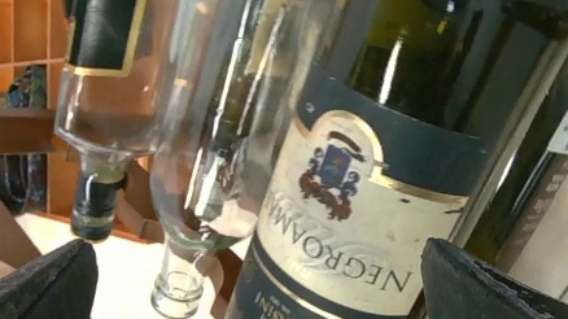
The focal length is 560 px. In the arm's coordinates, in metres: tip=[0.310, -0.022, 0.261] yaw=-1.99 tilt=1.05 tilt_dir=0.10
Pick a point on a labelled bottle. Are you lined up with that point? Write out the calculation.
Labelled bottle: pixel (458, 22)
Going straight down, the gripper lands at: (345, 232)
Gap right in the image ≈ 0.037 m
Gap up in the image ≈ 0.061 m
Image right, in the arm's axes = (cos(yaw), sin(yaw)) = (cos(-1.99), sin(-1.99)) = (-0.407, -0.913)
Image up, in the arm's axes = (-sin(yaw), cos(yaw)) = (0.913, -0.407)
Move = gap right × image right + gap up × image up = 0.037 × (-0.407, -0.913) + 0.061 × (0.913, -0.407) = (0.041, -0.059) m
Goal = tip + move = (0.310, -0.022) + (0.041, -0.059) = (0.351, -0.081) m
Distance to move = √(0.041² + (-0.059)²) = 0.072 m
Lined up (within 0.02 m)? 0.072 ≥ 0.02, so no
